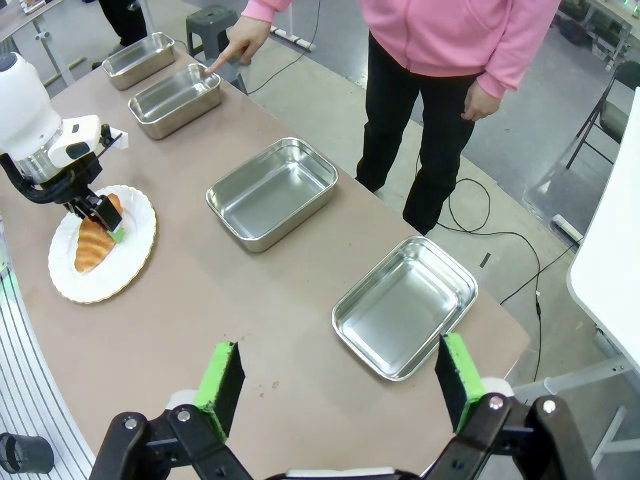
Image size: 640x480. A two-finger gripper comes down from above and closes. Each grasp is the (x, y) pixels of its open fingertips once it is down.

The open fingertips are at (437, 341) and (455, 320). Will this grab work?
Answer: No

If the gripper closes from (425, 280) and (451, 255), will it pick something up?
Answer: Yes

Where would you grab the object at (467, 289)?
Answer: [[363, 262], [398, 282]]

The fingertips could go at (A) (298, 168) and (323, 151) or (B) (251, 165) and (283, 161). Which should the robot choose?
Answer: A

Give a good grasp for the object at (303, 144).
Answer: [[284, 214], [305, 234]]

